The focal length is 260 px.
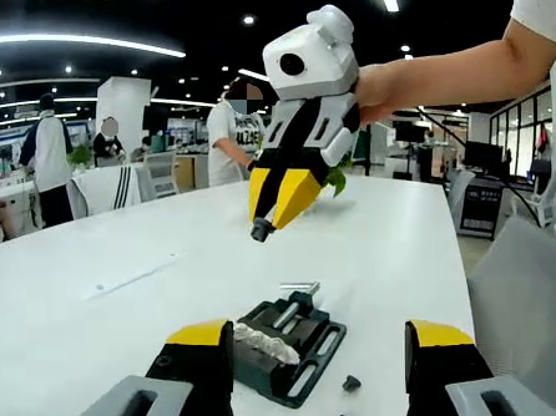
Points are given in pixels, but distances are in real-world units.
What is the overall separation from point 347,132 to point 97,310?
0.466 m

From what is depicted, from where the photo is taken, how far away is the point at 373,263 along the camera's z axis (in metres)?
0.538

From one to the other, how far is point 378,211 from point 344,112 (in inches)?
32.12

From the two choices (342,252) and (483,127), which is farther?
(483,127)

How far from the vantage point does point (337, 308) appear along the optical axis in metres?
0.388

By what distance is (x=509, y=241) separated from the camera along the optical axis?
13.02 inches

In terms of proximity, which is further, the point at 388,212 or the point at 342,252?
the point at 388,212

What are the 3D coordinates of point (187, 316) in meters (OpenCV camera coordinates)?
(-0.145, 0.167, 0.368)

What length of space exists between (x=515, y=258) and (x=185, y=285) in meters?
0.584

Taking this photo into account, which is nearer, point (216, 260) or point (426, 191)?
point (216, 260)

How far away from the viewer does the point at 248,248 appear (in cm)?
63.7

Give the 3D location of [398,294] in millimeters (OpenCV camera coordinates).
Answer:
(208, 154, 411)

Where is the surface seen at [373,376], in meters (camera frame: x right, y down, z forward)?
(0.103, 0.197, 0.244)

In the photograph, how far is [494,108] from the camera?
15.037 ft

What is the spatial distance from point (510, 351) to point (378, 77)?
1.220ft

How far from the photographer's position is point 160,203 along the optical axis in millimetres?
1095

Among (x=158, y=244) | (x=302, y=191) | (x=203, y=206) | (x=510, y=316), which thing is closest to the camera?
(x=302, y=191)

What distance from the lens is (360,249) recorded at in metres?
0.613

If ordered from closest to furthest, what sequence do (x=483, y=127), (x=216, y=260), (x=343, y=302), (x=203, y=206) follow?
1. (x=343, y=302)
2. (x=216, y=260)
3. (x=203, y=206)
4. (x=483, y=127)

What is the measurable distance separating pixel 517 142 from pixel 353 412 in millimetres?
6230

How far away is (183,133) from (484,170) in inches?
241.25

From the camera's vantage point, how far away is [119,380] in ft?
0.736

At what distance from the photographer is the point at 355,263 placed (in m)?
0.540
